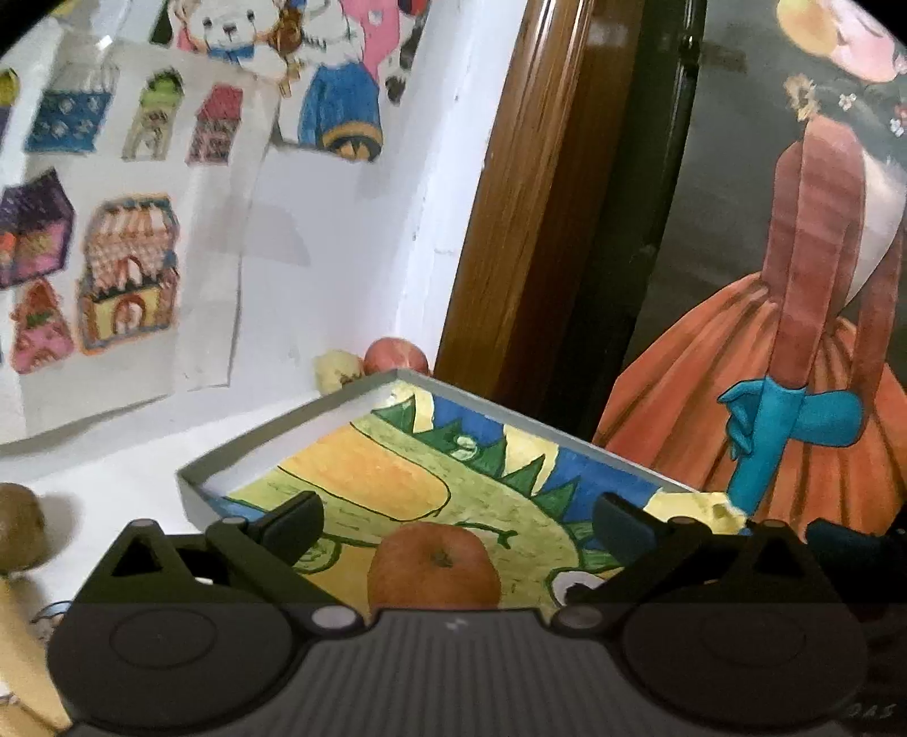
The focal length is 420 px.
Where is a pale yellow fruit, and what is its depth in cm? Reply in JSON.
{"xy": [338, 369], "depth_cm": 38.3}
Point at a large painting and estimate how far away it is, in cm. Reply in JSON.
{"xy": [794, 341], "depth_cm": 44.7}
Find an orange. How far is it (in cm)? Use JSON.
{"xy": [434, 573], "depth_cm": 16.9}
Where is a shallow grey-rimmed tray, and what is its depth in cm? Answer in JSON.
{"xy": [284, 434], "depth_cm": 28.9}
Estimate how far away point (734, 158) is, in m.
0.42
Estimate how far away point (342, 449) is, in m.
0.32
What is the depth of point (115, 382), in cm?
22.6
